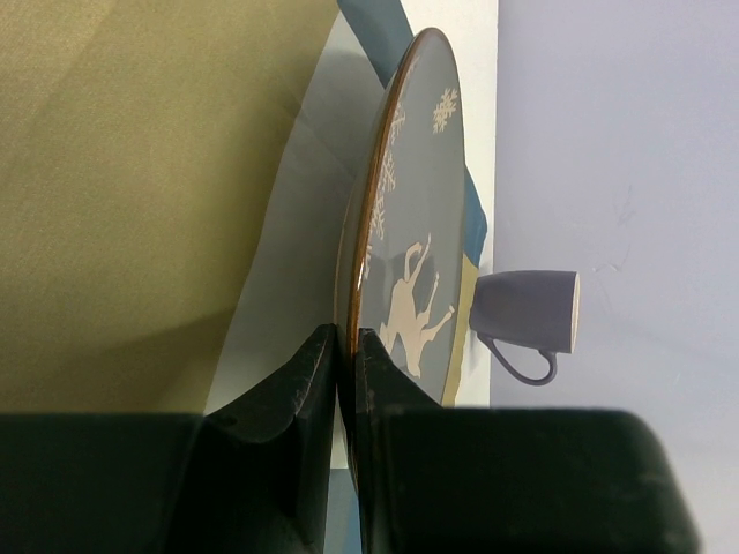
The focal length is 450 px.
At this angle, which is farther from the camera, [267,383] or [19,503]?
[267,383]

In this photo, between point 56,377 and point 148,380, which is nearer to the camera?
point 56,377

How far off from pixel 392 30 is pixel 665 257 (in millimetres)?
460

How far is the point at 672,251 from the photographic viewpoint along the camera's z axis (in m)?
0.532

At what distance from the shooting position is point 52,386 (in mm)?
107

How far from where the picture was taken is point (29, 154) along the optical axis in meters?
0.099

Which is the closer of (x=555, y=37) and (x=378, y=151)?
(x=378, y=151)

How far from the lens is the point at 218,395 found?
156 mm

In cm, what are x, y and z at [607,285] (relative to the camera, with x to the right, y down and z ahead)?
(31.0, 0.1, 57.1)

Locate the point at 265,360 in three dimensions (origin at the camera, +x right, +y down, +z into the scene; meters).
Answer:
(-0.039, 0.030, 0.176)

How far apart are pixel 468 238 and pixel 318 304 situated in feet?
0.823

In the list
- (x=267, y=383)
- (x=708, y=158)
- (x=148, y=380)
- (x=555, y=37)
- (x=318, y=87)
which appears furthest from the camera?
(x=555, y=37)

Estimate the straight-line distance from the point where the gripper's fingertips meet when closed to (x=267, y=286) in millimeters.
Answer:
44

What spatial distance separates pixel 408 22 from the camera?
27.7cm

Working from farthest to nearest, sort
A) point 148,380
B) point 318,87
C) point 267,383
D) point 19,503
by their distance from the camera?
point 318,87, point 148,380, point 267,383, point 19,503

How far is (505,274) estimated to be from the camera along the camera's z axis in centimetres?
47.1

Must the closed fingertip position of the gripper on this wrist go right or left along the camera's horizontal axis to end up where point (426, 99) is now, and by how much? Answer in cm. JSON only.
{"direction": "right", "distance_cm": 3.3}

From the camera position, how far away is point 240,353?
0.164 meters

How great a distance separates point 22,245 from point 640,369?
2.148ft

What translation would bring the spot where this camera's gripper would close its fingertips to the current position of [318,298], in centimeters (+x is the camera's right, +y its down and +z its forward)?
(-1.5, -1.1, 5.4)

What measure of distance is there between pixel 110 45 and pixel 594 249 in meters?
0.580

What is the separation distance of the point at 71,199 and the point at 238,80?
0.236ft

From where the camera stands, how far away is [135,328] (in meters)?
0.125

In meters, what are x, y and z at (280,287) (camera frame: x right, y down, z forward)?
(-0.034, 0.001, 0.180)

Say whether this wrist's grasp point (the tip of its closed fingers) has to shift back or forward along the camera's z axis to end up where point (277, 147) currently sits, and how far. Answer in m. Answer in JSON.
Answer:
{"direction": "forward", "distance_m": 0.023}

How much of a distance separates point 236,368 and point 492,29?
488mm

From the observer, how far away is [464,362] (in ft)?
1.561
